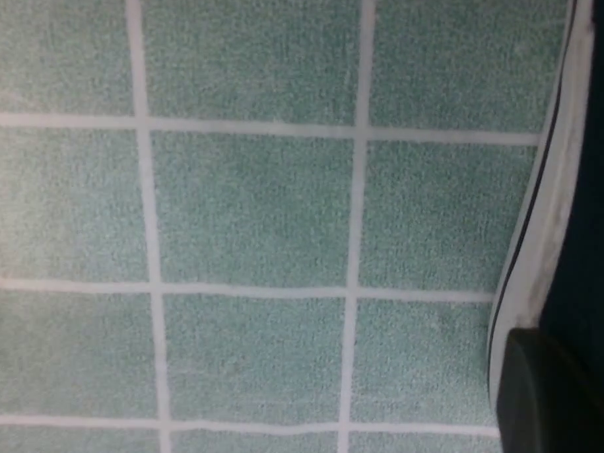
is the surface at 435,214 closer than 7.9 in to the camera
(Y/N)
Y.
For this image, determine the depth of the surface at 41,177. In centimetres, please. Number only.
13.5
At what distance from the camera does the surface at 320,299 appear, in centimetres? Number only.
14.5
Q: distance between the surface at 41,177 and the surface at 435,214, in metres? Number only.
0.089
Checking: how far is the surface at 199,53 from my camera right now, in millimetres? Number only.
126
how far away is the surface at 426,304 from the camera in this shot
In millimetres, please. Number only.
146
